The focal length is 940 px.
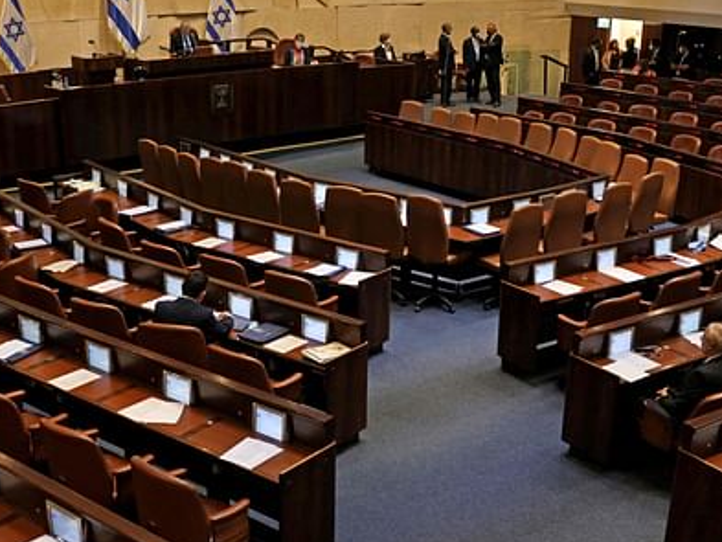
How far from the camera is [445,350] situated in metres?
8.10

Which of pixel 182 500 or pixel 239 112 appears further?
pixel 239 112

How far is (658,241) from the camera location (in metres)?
8.60

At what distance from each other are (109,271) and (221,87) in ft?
22.8

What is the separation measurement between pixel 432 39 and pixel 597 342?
50.4 ft

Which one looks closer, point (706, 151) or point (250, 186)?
point (250, 186)

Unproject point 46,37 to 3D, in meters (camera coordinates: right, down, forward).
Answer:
(-5.19, -3.86, 15.38)

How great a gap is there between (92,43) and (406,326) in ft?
32.3

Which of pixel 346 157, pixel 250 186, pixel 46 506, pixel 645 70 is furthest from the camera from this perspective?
pixel 645 70

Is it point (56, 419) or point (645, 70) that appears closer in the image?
point (56, 419)

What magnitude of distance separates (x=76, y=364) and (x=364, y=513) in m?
2.08

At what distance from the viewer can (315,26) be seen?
18686 mm

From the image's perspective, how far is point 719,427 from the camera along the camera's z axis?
17.0ft

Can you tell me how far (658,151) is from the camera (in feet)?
38.7

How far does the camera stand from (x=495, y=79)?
17.6 metres

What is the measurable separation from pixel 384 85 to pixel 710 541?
11.9 m

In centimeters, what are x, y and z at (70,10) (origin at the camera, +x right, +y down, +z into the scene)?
(-483, -434, 1550)

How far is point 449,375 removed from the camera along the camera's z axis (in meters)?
7.60

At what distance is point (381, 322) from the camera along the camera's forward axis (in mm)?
7853

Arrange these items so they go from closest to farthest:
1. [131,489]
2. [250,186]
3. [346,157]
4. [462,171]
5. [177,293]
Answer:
[131,489] → [177,293] → [250,186] → [462,171] → [346,157]

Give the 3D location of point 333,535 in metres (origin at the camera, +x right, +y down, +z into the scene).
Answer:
(-0.15, 1.46, 5.20)

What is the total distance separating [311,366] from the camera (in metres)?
6.10

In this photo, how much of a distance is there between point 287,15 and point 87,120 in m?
6.53
